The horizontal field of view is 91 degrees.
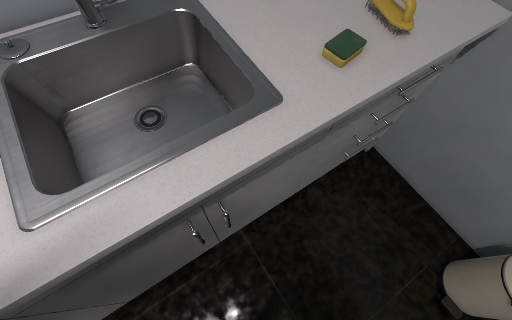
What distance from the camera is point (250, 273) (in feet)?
4.027

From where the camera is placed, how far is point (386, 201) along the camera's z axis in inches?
56.23

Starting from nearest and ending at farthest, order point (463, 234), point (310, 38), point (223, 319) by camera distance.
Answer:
1. point (310, 38)
2. point (223, 319)
3. point (463, 234)

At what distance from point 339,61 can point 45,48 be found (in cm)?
69.5

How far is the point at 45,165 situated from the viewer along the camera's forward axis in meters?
0.512

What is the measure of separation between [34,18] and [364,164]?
155.9cm

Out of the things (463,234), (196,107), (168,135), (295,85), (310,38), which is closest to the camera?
(295,85)

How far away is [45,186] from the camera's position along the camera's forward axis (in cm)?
47.1

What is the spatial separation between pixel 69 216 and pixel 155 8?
0.565 meters

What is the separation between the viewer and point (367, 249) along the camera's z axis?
130.5cm

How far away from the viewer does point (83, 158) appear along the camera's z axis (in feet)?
2.154

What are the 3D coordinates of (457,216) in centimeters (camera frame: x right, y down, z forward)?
(105.5, 29.6, 131.3)

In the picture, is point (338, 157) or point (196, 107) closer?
point (196, 107)

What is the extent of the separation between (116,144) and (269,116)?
17.10 inches

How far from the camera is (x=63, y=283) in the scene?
0.515 metres

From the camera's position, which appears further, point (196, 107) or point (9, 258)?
point (196, 107)

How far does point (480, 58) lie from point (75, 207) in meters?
1.299

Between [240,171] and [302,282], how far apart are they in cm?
97.4

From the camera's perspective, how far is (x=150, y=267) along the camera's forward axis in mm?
800

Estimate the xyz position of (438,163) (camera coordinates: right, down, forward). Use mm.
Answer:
(915, 18, 1257)

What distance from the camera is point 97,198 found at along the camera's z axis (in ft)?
1.442

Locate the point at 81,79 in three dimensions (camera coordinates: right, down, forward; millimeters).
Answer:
(-470, -217, 676)

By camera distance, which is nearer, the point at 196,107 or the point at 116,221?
the point at 116,221
